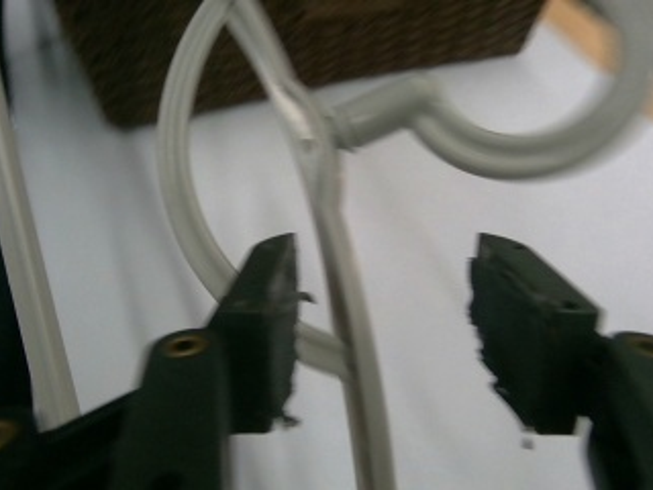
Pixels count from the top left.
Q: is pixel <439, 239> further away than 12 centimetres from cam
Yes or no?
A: Yes
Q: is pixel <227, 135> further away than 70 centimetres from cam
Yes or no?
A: No
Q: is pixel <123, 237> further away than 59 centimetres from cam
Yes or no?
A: No
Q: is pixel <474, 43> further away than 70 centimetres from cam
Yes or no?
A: No
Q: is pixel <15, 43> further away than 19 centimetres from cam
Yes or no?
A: Yes
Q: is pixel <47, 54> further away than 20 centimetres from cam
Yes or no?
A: Yes
